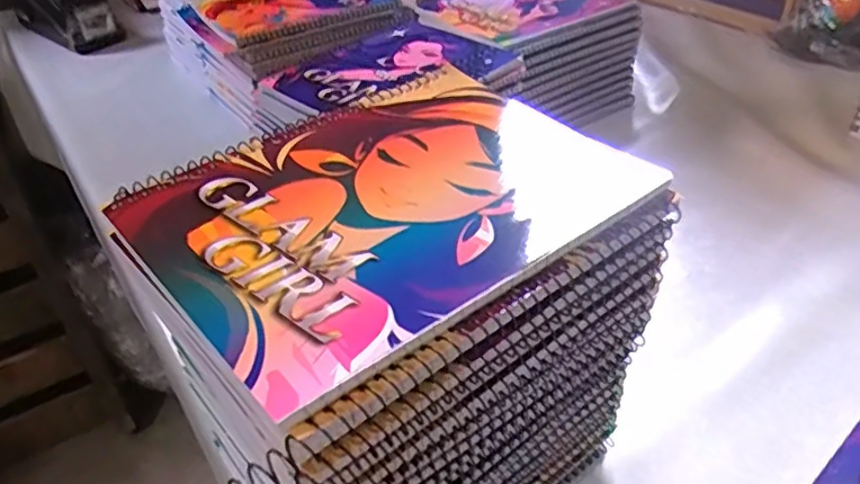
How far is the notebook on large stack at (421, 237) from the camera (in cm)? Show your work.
Endpoints: (266, 416), (662, 168)
Actual size ≈ 20.1 cm
Apparent size = √((662 − 266)² + (416 − 168)²) = 467 px
Focal length ≈ 650 px
Distance = focal length × actual size / apparent size = 650 × 20.1 / 467 = 28.0 cm
